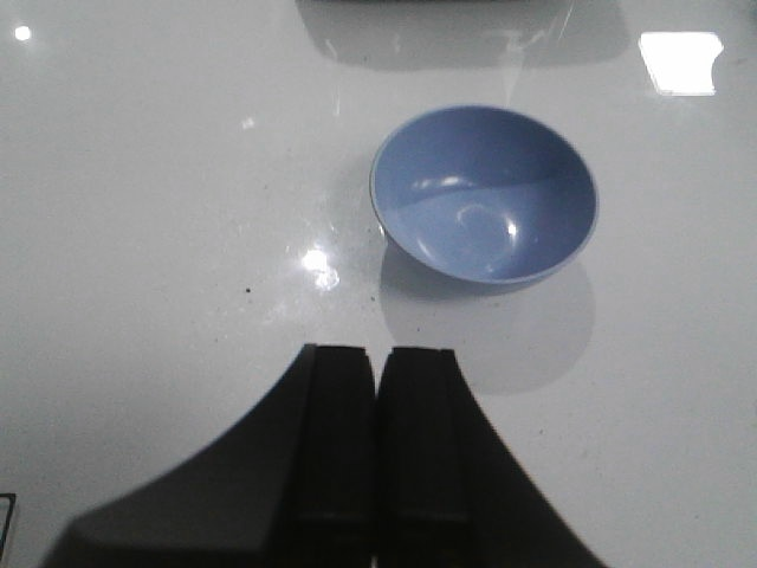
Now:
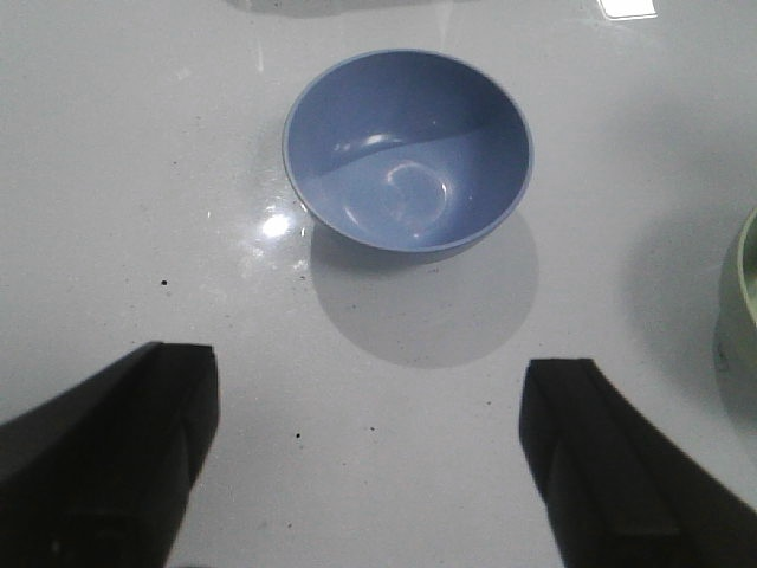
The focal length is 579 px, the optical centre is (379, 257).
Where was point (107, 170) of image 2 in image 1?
[205, 189]
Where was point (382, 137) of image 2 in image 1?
[455, 180]
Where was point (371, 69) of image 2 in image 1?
[452, 118]
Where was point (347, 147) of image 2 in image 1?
[423, 186]
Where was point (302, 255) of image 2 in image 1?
[372, 279]
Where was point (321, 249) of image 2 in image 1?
[391, 275]
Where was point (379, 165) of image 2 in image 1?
[451, 204]
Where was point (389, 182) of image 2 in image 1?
[459, 220]
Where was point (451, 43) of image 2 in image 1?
[521, 103]
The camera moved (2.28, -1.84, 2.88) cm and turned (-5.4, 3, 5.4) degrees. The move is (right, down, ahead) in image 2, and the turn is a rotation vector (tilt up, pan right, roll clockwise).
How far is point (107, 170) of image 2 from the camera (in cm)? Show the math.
In image 1: (205, 189)
Lens distortion: small
Corrected for the turn = (205, 189) rotated by (5.4, -3, -5.4) degrees = (160, 150)
Shift in x = 160 - 107 = 53 px
Pixels from centre = 160 - 379 = -219 px
Depth = (focal length · move right - pixels from centre · move ahead) / shift = (579 · 2.28 - (-219) · 2.88) / 53 = (1320.12 - (-630.72)) / 53 = 1950.84 / 53 = 36.8 cm
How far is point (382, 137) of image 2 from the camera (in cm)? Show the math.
In image 1: (455, 180)
Lens distortion: small
Corrected for the turn = (455, 180) rotated by (5.4, -3, -5.4) degrees = (415, 119)
Shift in x = 415 - 382 = 33 px
Pixels from centre = 415 - 379 = 36 px
Depth = (focal length · move right - pixels from centre · move ahead) / shift = (579 · 2.28 - 36 · 2.88) / 33 = (1320.12 - 103.68) / 33 = 1216.44 / 33 = 36.9 cm
